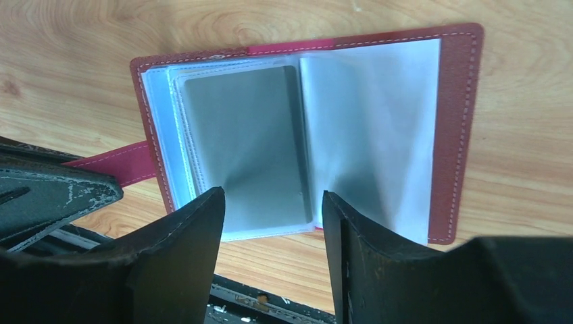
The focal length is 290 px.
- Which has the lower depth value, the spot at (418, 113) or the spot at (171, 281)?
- The spot at (171, 281).
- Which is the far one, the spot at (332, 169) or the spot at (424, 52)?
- The spot at (332, 169).
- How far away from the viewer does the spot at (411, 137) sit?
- ~133 mm.
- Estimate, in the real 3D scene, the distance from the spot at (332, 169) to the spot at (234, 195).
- ~55 mm.
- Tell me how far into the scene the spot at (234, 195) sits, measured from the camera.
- ~159 mm.
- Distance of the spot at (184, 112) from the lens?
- ~145 mm.
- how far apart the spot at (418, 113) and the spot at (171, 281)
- ~117 mm.
